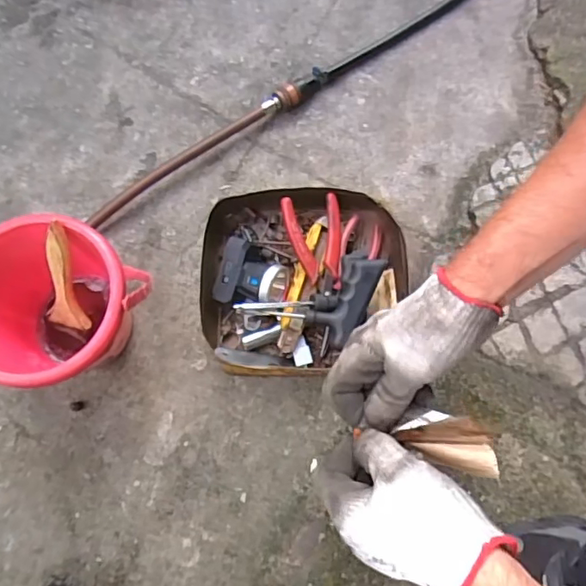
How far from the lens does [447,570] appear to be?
1.124 ft

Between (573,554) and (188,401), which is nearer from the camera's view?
(573,554)

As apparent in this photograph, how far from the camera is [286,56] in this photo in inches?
27.64

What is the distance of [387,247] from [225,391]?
0.240 meters

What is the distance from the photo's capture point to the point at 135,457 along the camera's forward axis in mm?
571

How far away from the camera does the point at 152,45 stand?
701 mm

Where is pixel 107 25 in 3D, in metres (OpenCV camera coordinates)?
(-0.242, -0.351, 0.706)

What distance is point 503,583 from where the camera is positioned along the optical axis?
31.6 cm

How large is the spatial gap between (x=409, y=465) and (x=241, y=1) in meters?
0.643

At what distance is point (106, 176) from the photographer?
65.1 centimetres

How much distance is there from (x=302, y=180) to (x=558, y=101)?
342mm

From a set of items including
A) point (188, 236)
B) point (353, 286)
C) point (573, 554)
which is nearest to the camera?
point (573, 554)

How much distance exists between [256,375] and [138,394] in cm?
12.7

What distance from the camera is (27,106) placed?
26.53 inches

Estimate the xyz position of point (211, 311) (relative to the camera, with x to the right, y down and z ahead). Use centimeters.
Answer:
(-8.5, 1.9, 56.9)

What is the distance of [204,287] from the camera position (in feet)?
1.891

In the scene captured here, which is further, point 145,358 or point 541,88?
point 541,88

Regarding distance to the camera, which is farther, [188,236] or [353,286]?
[188,236]

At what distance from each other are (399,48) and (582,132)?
447 millimetres

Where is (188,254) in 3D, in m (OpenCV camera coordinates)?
(-0.120, -0.045, 0.627)

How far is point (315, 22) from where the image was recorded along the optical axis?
0.719 m

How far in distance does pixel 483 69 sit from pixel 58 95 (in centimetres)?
54.4

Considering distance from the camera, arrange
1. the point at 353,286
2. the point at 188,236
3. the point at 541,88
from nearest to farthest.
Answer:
1. the point at 353,286
2. the point at 188,236
3. the point at 541,88
